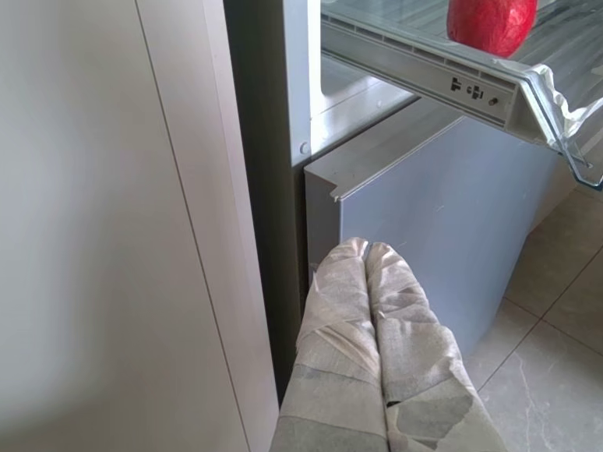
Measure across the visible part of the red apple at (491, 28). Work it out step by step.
Actual span ≈ 7.3 cm
Opposite edges: (447, 28), (530, 28)
Span in pixels = 530 - 447 = 83 px
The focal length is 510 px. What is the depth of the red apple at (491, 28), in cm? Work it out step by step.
Depth = focal length * actual span / span in pixels = 510 * 7.3 / 83 = 44.9 cm
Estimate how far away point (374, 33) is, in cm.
41.9
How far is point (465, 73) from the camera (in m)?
0.382
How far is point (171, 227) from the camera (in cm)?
42.6
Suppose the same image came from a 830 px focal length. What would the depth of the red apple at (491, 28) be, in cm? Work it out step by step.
Depth = focal length * actual span / span in pixels = 830 * 7.3 / 83 = 73.0 cm
